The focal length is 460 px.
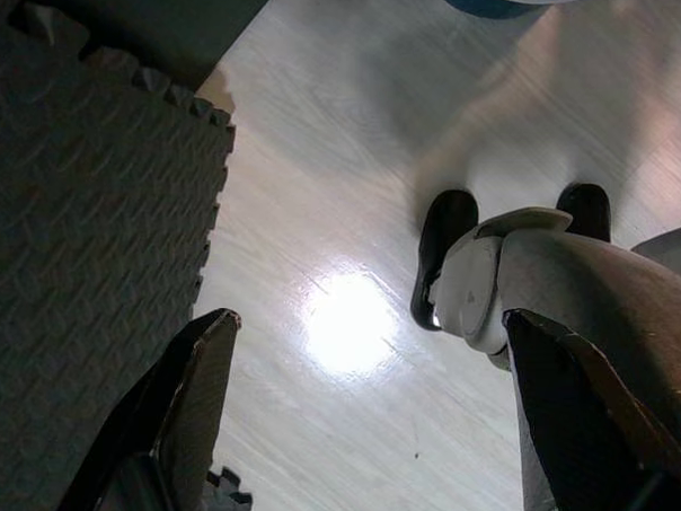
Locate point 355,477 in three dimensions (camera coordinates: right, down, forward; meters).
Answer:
(0.023, 0.338, 0.703)

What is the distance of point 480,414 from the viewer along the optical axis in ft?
2.22

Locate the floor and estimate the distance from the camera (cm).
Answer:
[348,209], 61.8 cm

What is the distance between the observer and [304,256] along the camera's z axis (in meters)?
0.63

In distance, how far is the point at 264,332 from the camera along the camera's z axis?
2.160ft

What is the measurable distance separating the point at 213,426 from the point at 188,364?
0.02 metres

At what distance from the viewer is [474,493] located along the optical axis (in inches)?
27.70

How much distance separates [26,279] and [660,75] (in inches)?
27.90

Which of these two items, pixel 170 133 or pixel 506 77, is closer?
pixel 170 133

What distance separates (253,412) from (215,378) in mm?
635

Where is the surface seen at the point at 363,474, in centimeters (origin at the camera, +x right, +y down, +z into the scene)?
(3.5, 33.2, 70.2)

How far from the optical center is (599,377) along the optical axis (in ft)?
0.26

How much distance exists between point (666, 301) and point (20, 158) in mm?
340

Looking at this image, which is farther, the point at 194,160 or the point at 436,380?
the point at 436,380

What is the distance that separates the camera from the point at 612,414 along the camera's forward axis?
0.237 feet

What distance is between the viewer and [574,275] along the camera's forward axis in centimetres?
18.6

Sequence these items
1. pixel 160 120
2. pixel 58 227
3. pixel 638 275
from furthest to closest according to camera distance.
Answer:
pixel 160 120, pixel 58 227, pixel 638 275

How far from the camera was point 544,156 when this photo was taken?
1.948 ft
